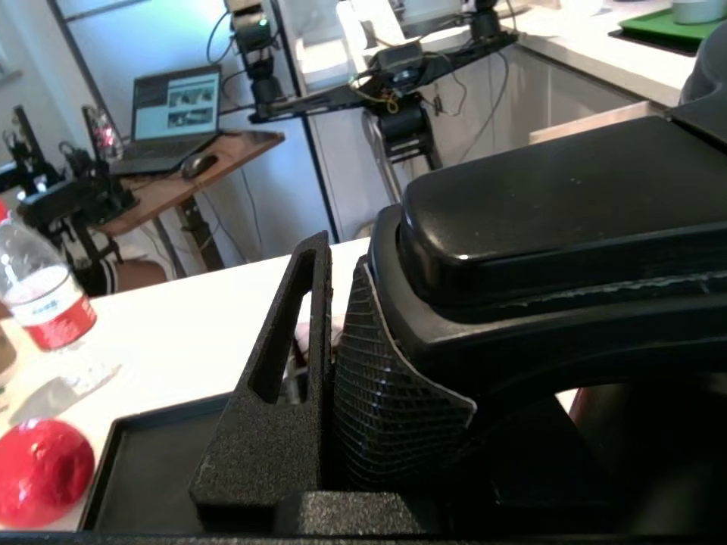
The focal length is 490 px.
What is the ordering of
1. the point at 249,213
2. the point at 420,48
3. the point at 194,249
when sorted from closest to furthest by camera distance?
1. the point at 420,48
2. the point at 194,249
3. the point at 249,213

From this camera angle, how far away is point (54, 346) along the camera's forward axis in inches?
18.18

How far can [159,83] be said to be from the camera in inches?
56.62

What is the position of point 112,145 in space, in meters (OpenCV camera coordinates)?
(-0.523, -0.264, 0.997)

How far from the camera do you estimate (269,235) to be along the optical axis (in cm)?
193.3

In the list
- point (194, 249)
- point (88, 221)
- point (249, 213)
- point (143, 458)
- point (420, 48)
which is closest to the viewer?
point (143, 458)

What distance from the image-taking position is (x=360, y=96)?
4.372ft

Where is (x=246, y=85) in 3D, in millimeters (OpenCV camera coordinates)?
(-344, -547, 1428)

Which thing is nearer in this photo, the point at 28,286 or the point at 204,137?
the point at 28,286

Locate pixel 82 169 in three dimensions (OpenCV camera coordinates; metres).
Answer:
(-0.602, -0.219, 1.018)

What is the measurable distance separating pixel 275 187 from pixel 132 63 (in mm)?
608

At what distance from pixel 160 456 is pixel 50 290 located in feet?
0.626

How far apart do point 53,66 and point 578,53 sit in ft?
4.927

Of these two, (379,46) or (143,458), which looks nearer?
(143,458)

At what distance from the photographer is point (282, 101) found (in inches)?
54.45

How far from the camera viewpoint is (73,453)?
370 mm

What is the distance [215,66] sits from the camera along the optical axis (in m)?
1.369

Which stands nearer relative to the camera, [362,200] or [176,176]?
[176,176]

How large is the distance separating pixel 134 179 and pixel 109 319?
739 mm

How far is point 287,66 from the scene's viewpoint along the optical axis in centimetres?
153.2

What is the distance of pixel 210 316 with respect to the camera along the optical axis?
56.2 centimetres

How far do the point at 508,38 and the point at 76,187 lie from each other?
1.119m

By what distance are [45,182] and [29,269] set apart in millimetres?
999
